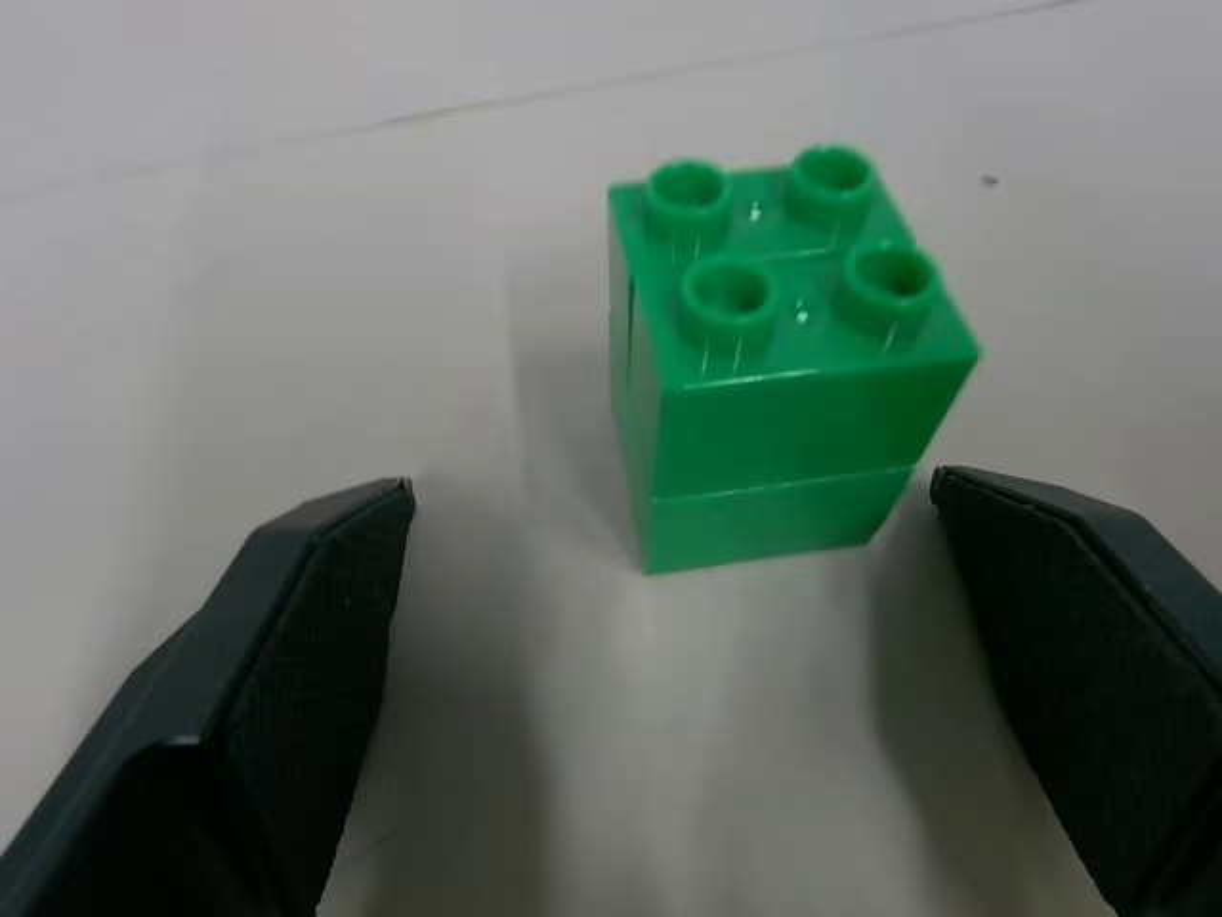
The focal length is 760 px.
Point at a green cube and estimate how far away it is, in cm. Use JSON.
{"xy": [795, 352], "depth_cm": 7.2}
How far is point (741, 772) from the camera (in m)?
0.09
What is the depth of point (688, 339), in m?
0.07
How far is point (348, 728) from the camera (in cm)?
7.3
